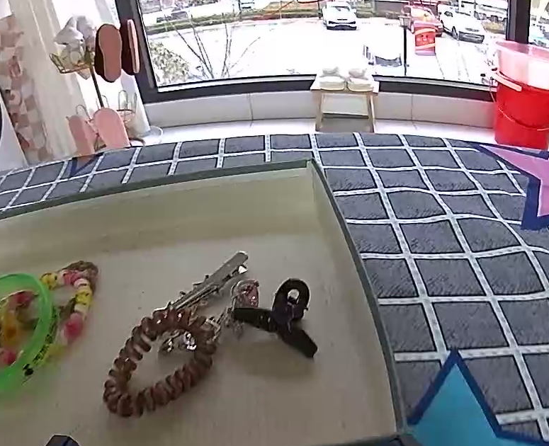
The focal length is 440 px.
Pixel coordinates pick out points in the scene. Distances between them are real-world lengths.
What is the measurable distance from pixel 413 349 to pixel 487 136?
1.886 meters

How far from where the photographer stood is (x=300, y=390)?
0.609 feet

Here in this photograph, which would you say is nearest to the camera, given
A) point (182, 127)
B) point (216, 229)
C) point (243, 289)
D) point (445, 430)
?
point (445, 430)

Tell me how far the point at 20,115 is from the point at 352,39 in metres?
1.483

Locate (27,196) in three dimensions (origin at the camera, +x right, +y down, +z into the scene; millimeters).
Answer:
(-247, -38, 393)

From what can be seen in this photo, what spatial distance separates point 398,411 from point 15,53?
75.64 inches

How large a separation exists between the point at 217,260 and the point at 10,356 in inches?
5.39

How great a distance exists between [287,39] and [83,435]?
197.5cm

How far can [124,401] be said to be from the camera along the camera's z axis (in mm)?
170

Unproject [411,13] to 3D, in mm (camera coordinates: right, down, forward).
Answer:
(620, -974, 1748)

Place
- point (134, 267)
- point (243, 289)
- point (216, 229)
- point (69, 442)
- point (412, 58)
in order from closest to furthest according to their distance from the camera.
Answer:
1. point (69, 442)
2. point (243, 289)
3. point (134, 267)
4. point (216, 229)
5. point (412, 58)

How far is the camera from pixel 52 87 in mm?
1694

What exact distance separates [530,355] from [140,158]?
0.368m

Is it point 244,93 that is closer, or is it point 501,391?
point 501,391

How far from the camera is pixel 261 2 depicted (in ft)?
5.905

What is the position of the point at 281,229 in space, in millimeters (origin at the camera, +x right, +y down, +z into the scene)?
(5, 4, 291)

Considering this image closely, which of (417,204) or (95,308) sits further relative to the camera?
(417,204)

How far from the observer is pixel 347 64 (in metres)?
1.918

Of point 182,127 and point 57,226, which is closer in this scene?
point 57,226

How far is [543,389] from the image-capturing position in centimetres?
17.6

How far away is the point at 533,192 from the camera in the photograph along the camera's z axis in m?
0.329

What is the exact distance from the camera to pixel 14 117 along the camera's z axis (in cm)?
162.3

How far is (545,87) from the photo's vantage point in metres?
1.473
